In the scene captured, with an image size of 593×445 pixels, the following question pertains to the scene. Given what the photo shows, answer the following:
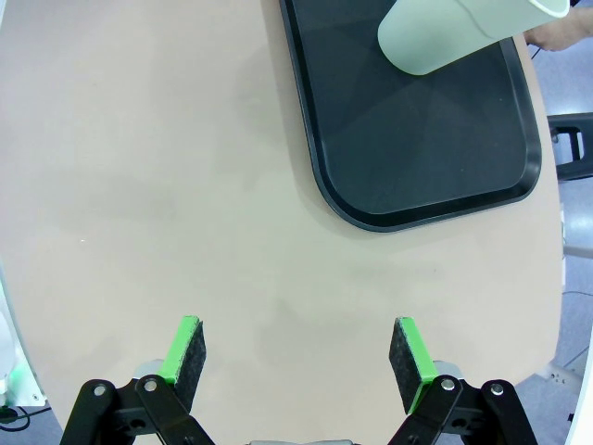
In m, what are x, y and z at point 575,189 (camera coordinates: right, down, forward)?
(1.536, -0.224, 1.383)

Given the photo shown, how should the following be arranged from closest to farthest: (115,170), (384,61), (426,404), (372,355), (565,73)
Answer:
(426,404) → (115,170) → (384,61) → (372,355) → (565,73)

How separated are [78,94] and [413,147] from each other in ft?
0.97

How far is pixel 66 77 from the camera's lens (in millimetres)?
221

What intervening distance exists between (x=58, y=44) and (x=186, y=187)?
195 millimetres

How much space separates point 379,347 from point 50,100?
37.2cm

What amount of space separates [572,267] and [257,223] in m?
1.91

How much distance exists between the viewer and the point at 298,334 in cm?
27.5

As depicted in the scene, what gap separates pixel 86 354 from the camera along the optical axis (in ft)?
0.79

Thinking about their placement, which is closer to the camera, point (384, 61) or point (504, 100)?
point (384, 61)

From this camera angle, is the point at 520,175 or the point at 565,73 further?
the point at 565,73

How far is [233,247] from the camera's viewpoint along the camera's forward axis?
10.22 inches

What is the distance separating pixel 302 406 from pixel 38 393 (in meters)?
0.28

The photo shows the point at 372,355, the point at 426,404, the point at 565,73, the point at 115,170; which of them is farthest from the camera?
the point at 565,73

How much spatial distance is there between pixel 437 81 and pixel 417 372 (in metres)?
0.28

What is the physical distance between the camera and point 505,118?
297mm

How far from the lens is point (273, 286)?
0.27 m

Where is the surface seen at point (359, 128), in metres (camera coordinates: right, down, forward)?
(0.052, -0.085, 0.267)

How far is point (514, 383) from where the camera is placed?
0.34 meters

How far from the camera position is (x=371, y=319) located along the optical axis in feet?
0.94

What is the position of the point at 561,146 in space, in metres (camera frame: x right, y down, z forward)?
(1.327, -0.420, 1.279)

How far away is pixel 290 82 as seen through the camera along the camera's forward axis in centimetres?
25.8
